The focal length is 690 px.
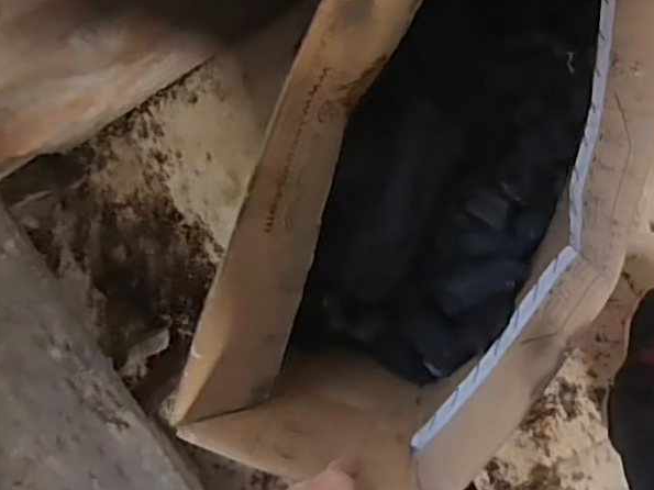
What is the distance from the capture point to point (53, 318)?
0.76 metres

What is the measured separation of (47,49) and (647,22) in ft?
1.95

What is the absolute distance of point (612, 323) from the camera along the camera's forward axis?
3.405 ft

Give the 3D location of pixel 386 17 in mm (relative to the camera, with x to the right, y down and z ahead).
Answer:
(54, -203, 595)

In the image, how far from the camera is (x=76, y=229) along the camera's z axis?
113.9 cm

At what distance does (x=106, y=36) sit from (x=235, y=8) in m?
0.22

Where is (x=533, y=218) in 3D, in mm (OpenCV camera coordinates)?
(251, -34, 806)

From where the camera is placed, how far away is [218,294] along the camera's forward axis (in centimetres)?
61.3

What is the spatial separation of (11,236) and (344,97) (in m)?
0.36

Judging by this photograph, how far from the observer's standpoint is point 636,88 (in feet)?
1.78

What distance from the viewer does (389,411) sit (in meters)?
0.79

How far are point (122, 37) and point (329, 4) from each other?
0.39 meters

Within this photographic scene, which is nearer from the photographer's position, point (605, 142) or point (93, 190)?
point (605, 142)

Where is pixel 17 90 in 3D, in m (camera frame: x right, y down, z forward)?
(-0.331, -0.175, 0.811)

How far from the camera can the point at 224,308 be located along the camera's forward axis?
623mm

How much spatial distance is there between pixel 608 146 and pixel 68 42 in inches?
22.30

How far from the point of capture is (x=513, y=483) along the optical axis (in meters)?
1.11

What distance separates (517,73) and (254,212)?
1.246 feet

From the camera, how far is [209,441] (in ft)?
2.14
